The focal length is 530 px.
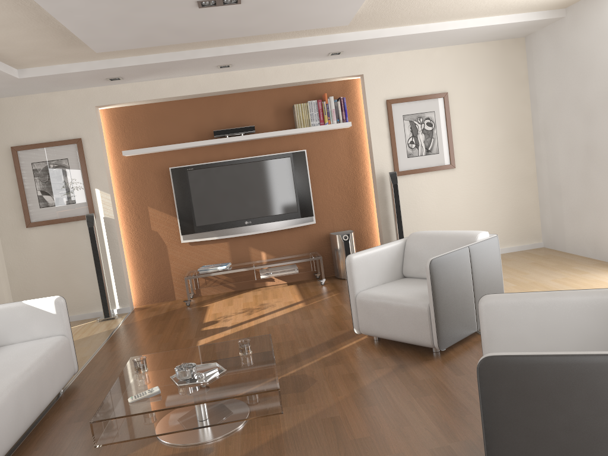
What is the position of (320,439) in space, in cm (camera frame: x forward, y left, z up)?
(261, -8, -105)

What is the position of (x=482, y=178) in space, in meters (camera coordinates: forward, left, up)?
(6.29, -2.13, 0.59)

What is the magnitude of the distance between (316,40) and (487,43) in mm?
2271

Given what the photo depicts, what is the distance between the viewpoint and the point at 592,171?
17.5 ft

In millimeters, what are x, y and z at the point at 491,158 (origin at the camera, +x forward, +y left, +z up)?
(6276, -2240, 832)

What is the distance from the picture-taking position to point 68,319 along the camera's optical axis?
152 inches

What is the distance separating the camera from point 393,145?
6.10m

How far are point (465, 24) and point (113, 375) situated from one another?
4.58m

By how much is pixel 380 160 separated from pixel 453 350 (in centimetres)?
306

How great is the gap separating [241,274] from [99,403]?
3.00 m

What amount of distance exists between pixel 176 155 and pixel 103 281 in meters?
1.63

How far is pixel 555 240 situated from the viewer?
617cm

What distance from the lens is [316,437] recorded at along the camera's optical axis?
2.63m

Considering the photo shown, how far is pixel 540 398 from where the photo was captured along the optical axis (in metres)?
1.65

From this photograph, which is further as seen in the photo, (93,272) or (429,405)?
(93,272)

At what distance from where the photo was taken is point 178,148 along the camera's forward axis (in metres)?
5.92

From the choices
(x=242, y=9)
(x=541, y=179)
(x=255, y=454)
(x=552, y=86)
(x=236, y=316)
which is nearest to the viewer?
(x=255, y=454)

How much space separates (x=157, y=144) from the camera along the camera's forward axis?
6076 millimetres

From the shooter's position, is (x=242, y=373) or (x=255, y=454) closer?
(x=255, y=454)

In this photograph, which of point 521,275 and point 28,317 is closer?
point 28,317

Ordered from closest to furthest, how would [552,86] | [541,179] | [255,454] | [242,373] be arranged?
1. [255,454]
2. [242,373]
3. [552,86]
4. [541,179]

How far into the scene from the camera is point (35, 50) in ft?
14.2

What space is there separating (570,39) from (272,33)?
3119 millimetres
